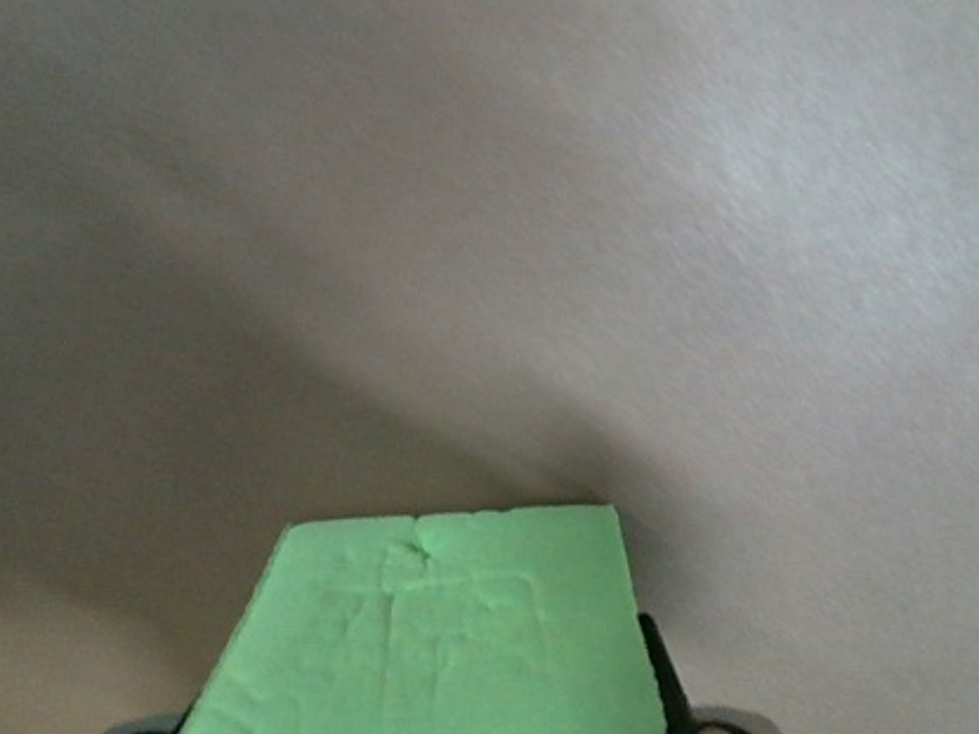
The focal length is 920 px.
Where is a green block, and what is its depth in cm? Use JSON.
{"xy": [425, 706], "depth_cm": 11.3}
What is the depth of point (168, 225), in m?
0.147
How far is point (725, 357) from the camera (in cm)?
15.3
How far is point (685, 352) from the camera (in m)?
0.153
